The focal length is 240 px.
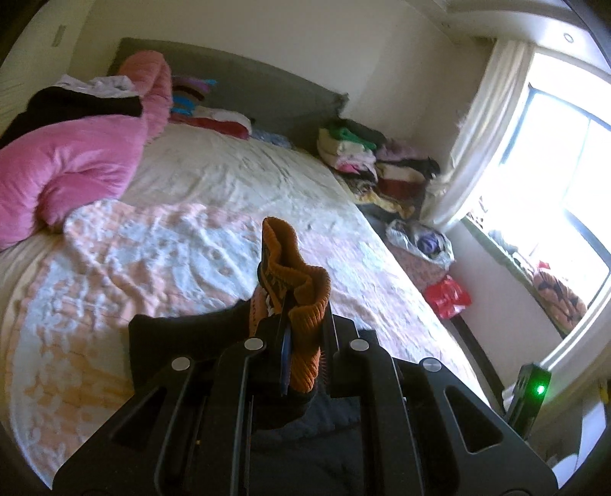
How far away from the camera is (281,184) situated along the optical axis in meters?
1.001

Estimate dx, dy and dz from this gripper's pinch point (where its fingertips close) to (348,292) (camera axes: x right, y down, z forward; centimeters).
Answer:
(10.4, 8.3, 42.3)

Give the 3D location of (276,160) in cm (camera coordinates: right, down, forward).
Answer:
(-16.6, -48.1, 129.9)

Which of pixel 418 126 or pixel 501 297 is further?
pixel 418 126

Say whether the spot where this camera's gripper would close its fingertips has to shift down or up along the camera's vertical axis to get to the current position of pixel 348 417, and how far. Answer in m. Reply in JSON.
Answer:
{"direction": "down", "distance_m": 0.225}

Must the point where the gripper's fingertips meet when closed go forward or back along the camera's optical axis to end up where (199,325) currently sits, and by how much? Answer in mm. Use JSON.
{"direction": "forward", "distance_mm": 172}

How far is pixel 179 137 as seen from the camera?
40.25 inches

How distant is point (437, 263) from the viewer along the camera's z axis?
56.36 inches

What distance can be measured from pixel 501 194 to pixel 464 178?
23.57 inches

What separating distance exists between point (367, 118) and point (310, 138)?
0.746 m

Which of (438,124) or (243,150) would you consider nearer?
(243,150)

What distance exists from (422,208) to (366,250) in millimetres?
1307

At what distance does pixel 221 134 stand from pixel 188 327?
1.411 m

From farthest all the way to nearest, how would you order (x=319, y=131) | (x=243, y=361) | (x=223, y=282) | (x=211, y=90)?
(x=319, y=131) → (x=211, y=90) → (x=223, y=282) → (x=243, y=361)

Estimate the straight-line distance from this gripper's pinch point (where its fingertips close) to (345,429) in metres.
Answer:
0.272

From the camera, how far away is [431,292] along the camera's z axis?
1475mm

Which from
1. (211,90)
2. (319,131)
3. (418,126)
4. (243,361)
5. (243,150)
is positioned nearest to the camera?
(243,361)

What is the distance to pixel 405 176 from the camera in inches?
68.67

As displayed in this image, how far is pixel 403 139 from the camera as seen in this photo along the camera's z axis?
2.342m

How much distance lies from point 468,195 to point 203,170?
5.639 ft

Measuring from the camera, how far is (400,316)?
1.823 ft

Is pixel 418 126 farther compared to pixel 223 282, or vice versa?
pixel 418 126

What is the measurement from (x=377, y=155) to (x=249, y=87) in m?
1.139

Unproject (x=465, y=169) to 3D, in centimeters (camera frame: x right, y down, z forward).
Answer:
(121.8, -56.1, 142.6)

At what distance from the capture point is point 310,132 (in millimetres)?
1859

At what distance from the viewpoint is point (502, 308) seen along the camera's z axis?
119.5 centimetres

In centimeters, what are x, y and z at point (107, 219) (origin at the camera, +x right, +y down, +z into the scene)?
(-41.8, -5.0, 36.7)
